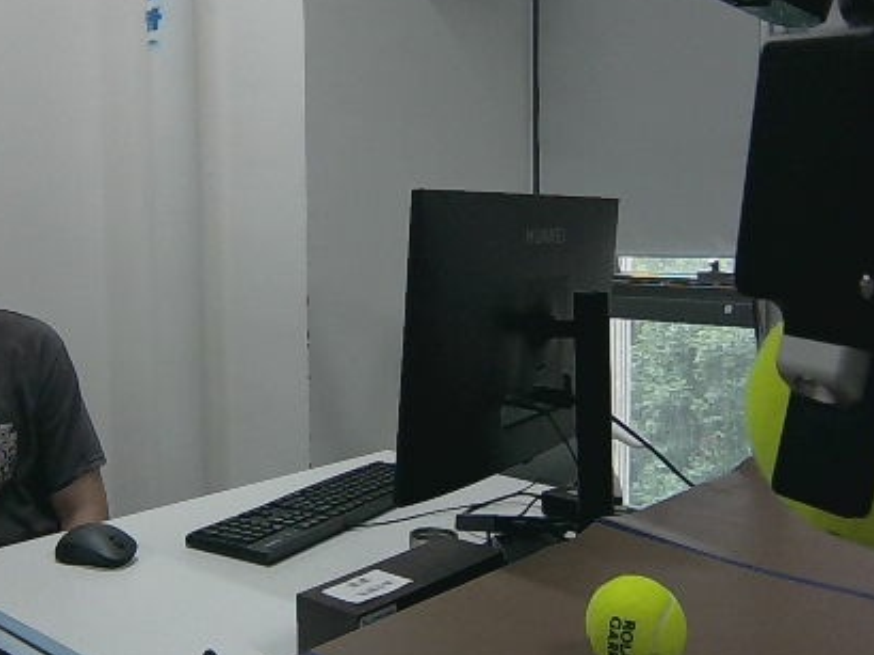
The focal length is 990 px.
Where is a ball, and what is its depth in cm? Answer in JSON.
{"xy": [638, 624], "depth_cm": 67.1}
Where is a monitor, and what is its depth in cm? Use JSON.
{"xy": [504, 382], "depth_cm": 112.1}
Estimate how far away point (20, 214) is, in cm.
239.6
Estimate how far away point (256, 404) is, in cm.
244.7
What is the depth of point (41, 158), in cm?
242.2
